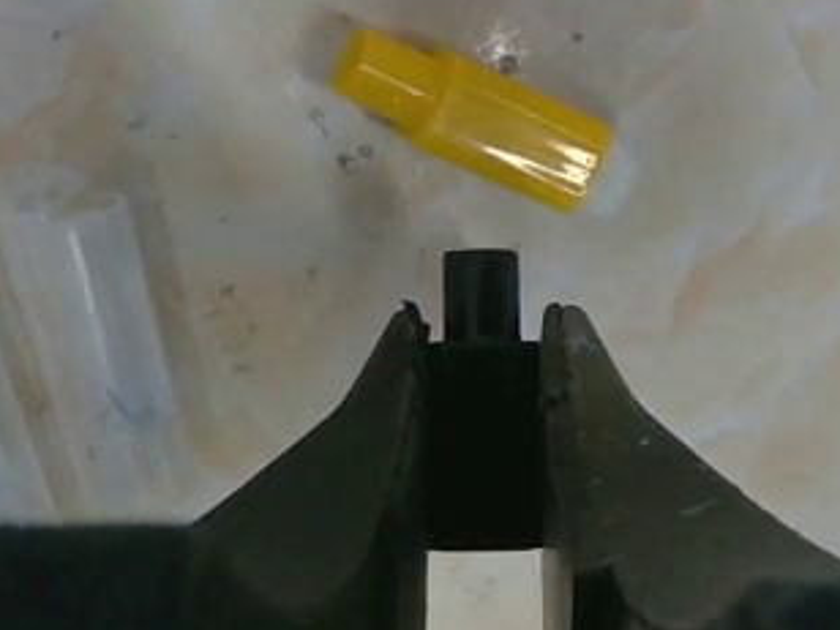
length estimate for the yellow cap at (473, 115) (mm): 36
the yellow cap at (473, 115) span across (mm): 12
